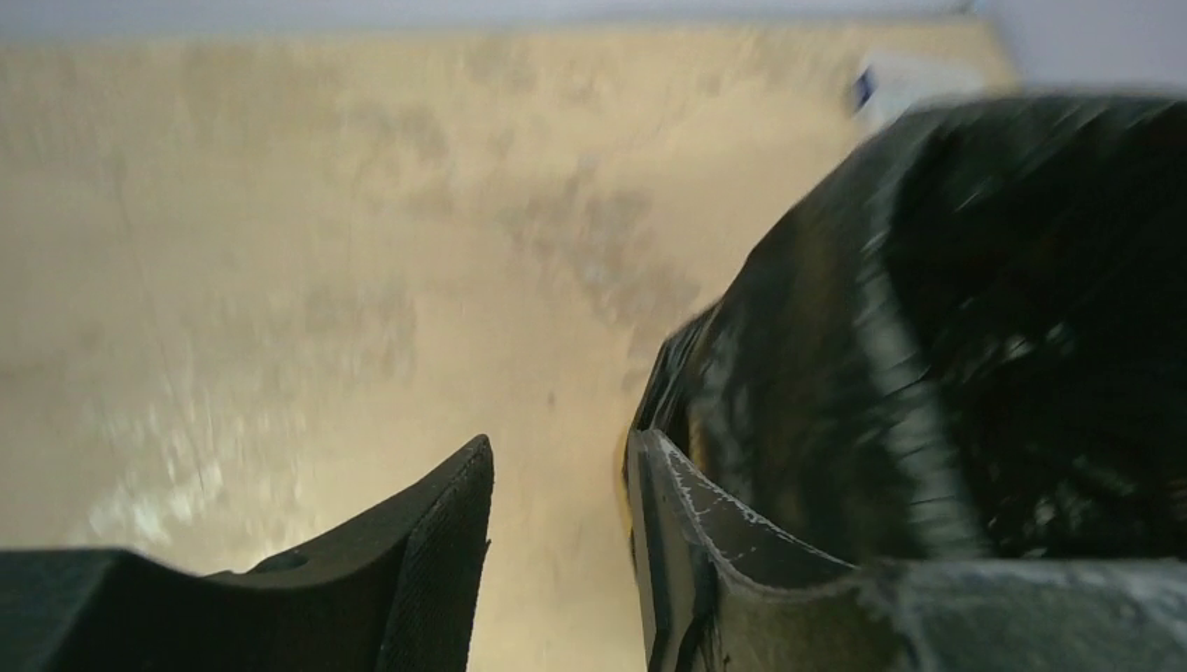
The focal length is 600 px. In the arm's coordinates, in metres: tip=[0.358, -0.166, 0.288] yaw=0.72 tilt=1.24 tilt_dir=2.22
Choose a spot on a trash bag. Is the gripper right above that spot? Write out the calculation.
Trash bag: at (921, 385)
Going straight down, the gripper lands at: (492, 533)
Offset right in the picture ≈ 0.068 m
Offset up in the picture ≈ 0.006 m
Picture right, in the arm's axes = (cos(yaw), sin(yaw)) = (cos(0.72), sin(0.72)) = (0.752, 0.659)
Picture up, in the arm's axes = (-sin(yaw), cos(yaw)) = (-0.659, 0.752)
Move = offset right × picture right + offset up × picture up = 0.068 × (0.752, 0.659) + 0.006 × (-0.659, 0.752) = (0.047, 0.049) m
New position = tip + move = (0.358, -0.166) + (0.047, 0.049) = (0.405, -0.117) m
Length of the move = √(0.047² + 0.049²) = 0.068 m
Lined up (within 0.02 m)? 0.068 ≥ 0.02, so no
